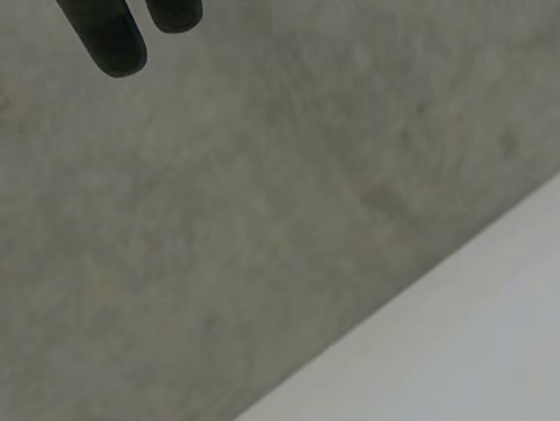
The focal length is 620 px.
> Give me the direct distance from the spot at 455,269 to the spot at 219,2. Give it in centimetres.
39.0 centimetres
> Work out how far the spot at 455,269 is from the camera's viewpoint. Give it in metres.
0.663 metres
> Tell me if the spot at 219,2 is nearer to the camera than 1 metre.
yep
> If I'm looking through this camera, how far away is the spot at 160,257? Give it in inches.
26.3 inches
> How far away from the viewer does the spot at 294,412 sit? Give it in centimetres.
59.1 centimetres
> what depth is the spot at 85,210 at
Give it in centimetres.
65.6 centimetres
